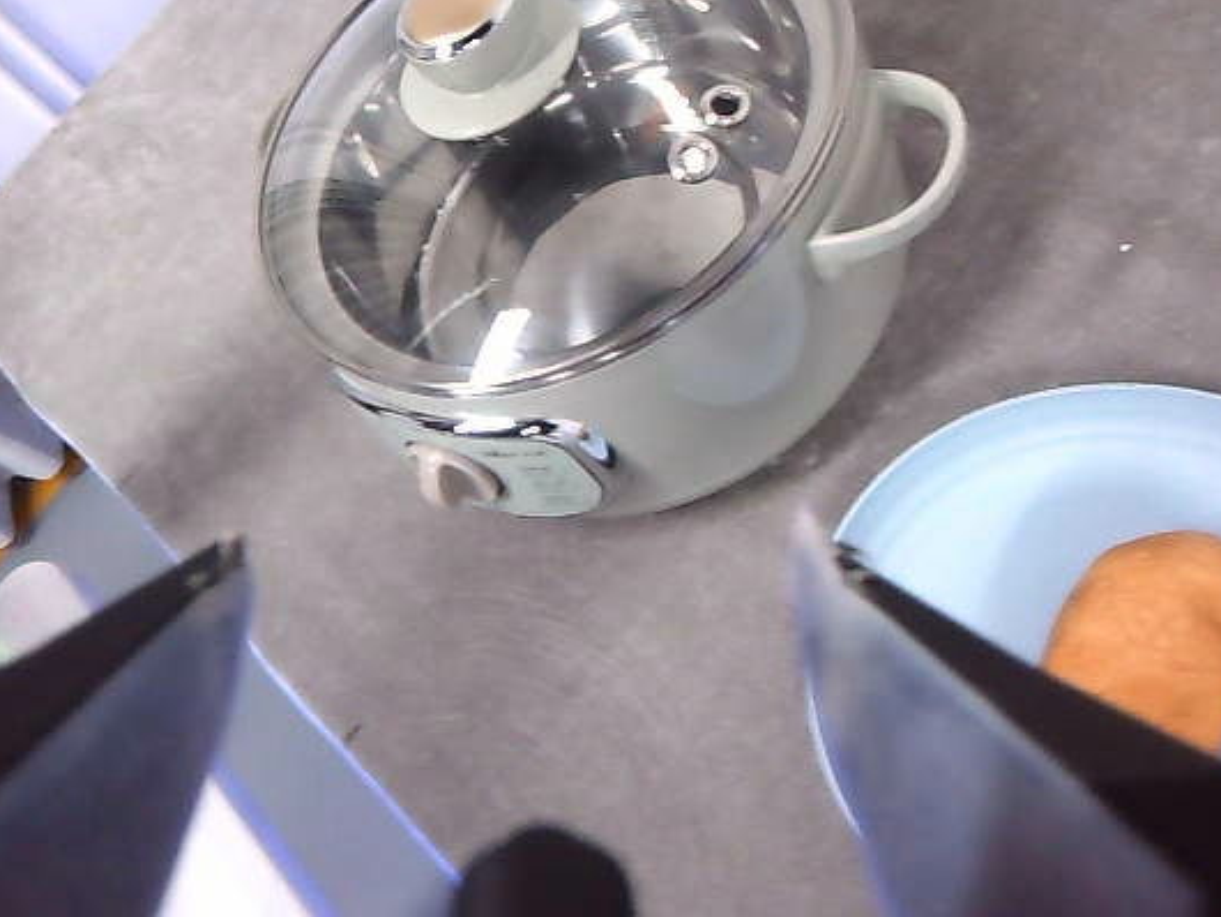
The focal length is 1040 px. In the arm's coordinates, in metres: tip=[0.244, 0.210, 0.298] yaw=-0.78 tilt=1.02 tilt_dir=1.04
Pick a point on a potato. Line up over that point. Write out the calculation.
Potato: at (1153, 627)
Going straight down, the gripper lands at: (831, 885)
Gap right in the picture ~ 0.107 m
Gap up in the picture ~ 0.052 m
Picture right, in the arm's axes = (cos(yaw), sin(yaw)) = (cos(-0.78), sin(-0.78)) = (0.711, -0.703)
Picture up, in the arm's axes = (-sin(yaw), cos(yaw)) = (0.703, 0.711)
Move = gap right * picture right + gap up * picture up = 0.107 * (0.711, -0.703) + 0.052 * (0.703, 0.711) = (0.113, -0.038) m
Target = tip + move = (0.244, 0.210) + (0.113, -0.038) = (0.357, 0.172) m
Distance to move = sqrt(0.113**2 + (-0.038)**2) = 0.119 m
Lined up before moving (within 0.02 m)? 0.119 >= 0.02, so no
